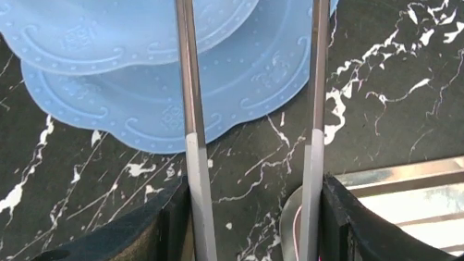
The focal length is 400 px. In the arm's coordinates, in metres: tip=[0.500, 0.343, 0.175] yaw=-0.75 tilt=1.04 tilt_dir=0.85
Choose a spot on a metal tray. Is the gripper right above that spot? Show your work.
Metal tray: pixel (463, 200)
Spot straight below the gripper: (274, 193)
Gap right in the image ≈ 0.138 m
Gap up in the image ≈ -0.006 m
Image right, in the arm's axes = (cos(yaw), sin(yaw)) = (cos(-0.75), sin(-0.75)) = (0.732, -0.682)
Image up, in the arm's axes = (-sin(yaw), cos(yaw)) = (0.682, 0.732)
Move = gap right · image right + gap up · image up = 0.138 · (0.732, -0.682) + (-0.006) · (0.682, 0.732) = (0.097, -0.099) m
Goal = tip + move = (0.500, 0.343) + (0.097, -0.099) = (0.597, 0.244) m
Distance to move = √(0.097² + (-0.099)²) = 0.139 m
Lined up (within 0.02 m)? 0.139 ≥ 0.02, so no
